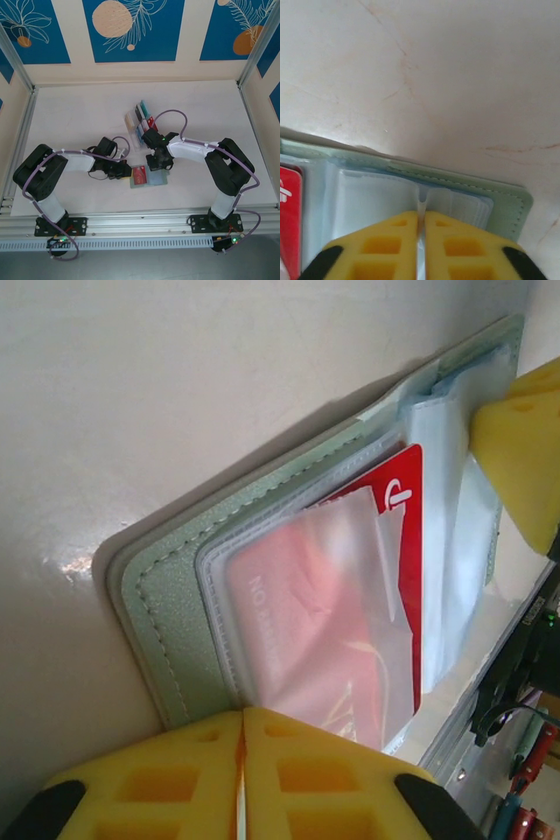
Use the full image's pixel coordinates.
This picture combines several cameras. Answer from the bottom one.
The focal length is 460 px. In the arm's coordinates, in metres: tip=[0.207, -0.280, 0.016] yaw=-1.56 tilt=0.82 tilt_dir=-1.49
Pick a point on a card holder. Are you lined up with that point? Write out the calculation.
Card holder: at (163, 631)
Going straight down, the gripper lands at: (230, 724)
Gap right in the image ≈ -0.017 m
Gap up in the image ≈ 0.030 m
Image right, in the arm's axes = (cos(yaw), sin(yaw)) = (cos(-1.56), sin(-1.56)) = (0.011, -1.000)
Image up, in the arm's axes = (-sin(yaw), cos(yaw)) = (1.000, 0.011)
Move = gap right × image right + gap up × image up = -0.017 × (0.011, -1.000) + 0.030 × (1.000, 0.011) = (0.030, 0.017) m
Goal = tip + move = (0.207, -0.280) + (0.030, 0.017) = (0.237, -0.263) m
Distance to move = √(0.030² + 0.017²) = 0.034 m
Lined up (within 0.02 m)? 0.034 ≥ 0.02, so no
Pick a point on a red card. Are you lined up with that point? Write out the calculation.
Red card: at (408, 528)
Going straight down, the gripper lands at: (230, 724)
Gap right in the image ≈ 0.052 m
Gap up in the image ≈ 0.031 m
Image right, in the arm's axes = (cos(yaw), sin(yaw)) = (cos(-1.56), sin(-1.56)) = (0.011, -1.000)
Image up, in the arm's axes = (-sin(yaw), cos(yaw)) = (1.000, 0.011)
Move = gap right × image right + gap up × image up = 0.052 × (0.011, -1.000) + 0.031 × (1.000, 0.011) = (0.032, -0.052) m
Goal = tip + move = (0.207, -0.280) + (0.032, -0.052) = (0.239, -0.332) m
Distance to move = √(0.032² + (-0.052)²) = 0.061 m
Lined up (within 0.02 m)? 0.061 ≥ 0.02, so no
